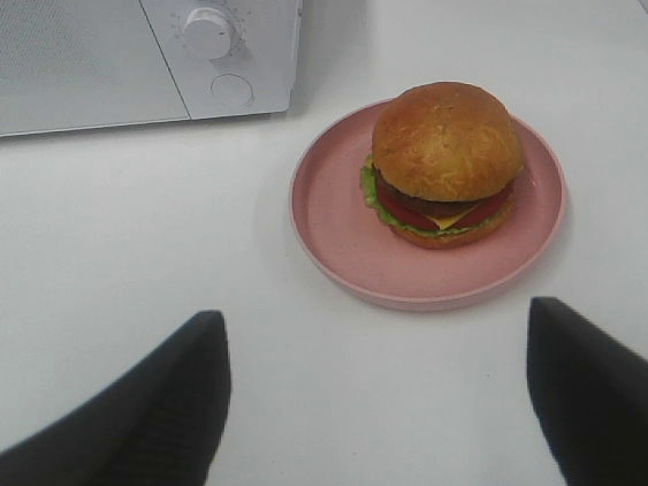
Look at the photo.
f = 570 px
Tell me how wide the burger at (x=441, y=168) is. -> 10.0 centimetres
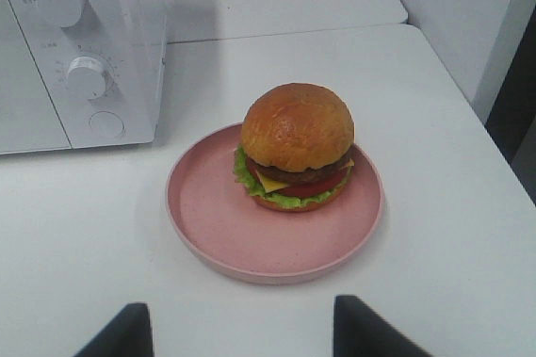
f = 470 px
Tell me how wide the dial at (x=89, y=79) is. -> 3.9 centimetres
